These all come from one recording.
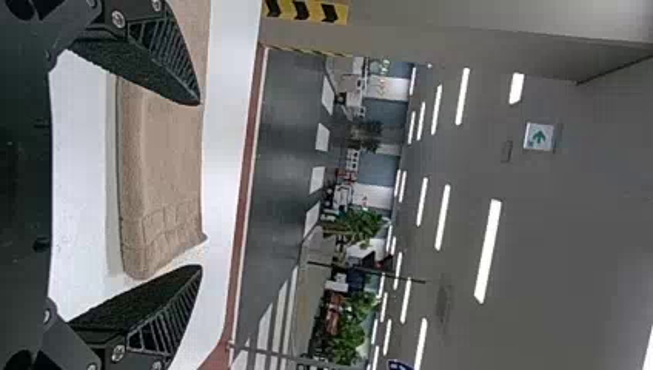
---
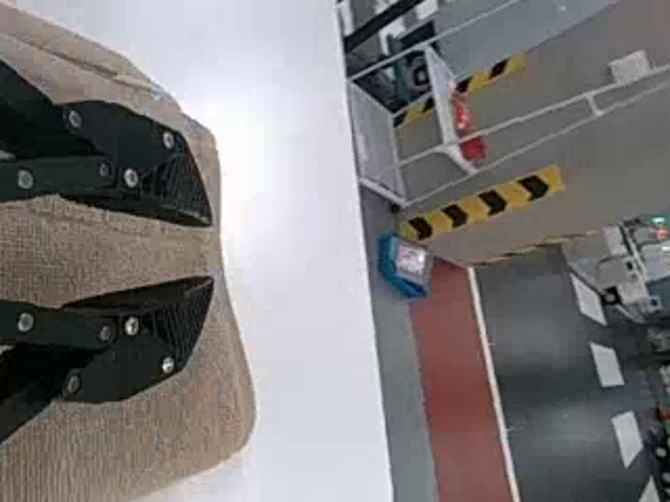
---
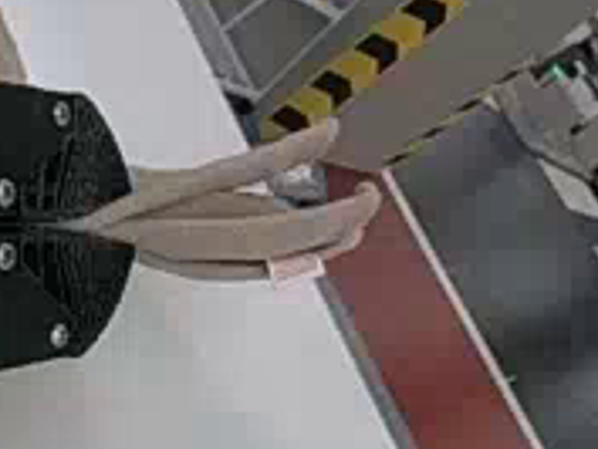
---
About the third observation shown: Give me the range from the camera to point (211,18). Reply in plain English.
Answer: About 2.53 meters from the camera.
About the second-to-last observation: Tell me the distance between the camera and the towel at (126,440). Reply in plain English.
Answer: Looks like 0.22 meters.
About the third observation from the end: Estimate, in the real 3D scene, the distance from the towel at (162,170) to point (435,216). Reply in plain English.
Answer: 7.35 meters or so.
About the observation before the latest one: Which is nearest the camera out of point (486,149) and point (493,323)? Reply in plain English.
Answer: Point (486,149) is closer to the camera.
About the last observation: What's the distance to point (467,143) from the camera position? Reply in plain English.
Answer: The depth is 4.85 meters.
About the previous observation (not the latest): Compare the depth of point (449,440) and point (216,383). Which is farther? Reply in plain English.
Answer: I'd go with point (449,440).
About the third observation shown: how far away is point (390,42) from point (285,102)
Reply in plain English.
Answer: Just about 0.40 meters.
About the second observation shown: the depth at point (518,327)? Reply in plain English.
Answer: 3.54 meters.
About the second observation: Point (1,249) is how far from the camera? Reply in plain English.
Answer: Roughly 0.19 meters from the viewpoint.
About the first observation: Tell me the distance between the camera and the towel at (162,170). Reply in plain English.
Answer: I'd estimate 0.40 meters.
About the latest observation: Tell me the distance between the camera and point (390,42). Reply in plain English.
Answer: Its depth is about 2.22 meters.
